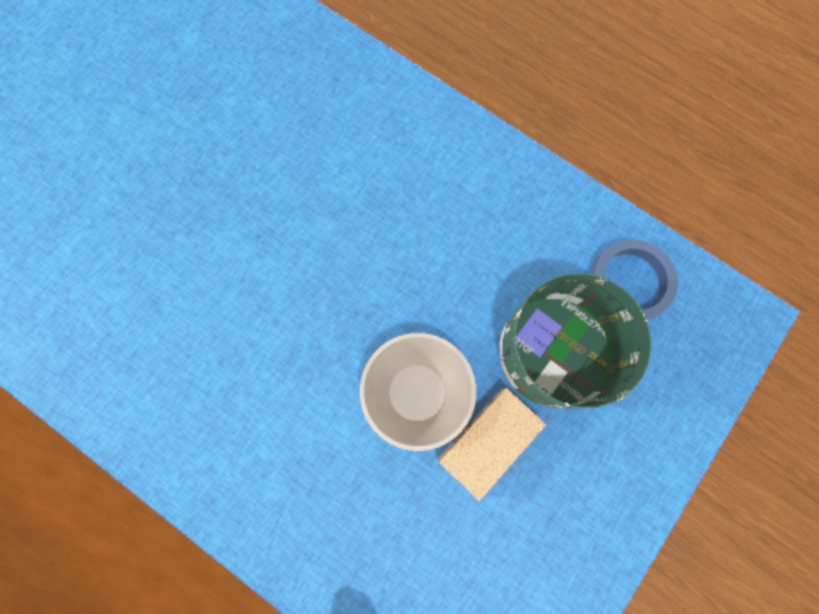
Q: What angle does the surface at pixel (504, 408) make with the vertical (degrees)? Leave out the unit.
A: 89
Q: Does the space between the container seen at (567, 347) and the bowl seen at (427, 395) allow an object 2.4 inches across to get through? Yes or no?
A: No.
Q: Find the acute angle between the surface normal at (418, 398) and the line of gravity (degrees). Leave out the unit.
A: 0
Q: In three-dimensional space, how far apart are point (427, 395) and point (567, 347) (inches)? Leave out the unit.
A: 7.0
